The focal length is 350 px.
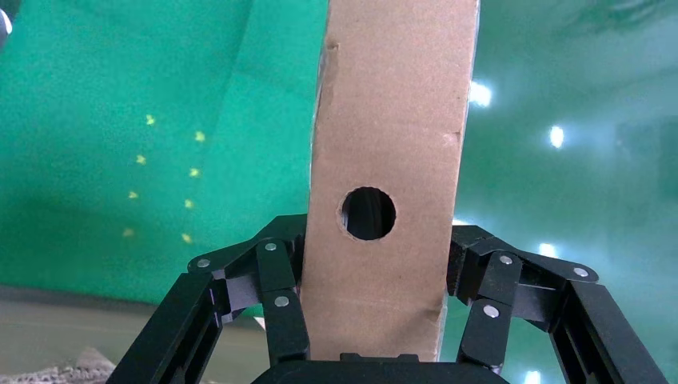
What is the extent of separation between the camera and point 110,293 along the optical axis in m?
0.493

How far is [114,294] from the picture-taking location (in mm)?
495

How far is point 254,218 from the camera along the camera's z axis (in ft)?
1.868
